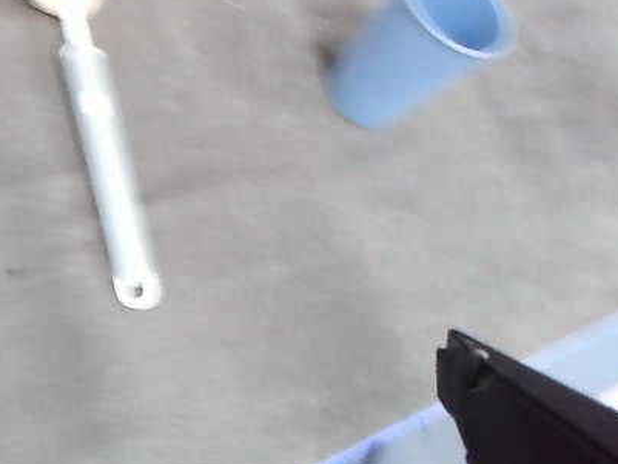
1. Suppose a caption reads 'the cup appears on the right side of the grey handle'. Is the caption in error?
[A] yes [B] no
B
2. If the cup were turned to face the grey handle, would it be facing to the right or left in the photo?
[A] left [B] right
A
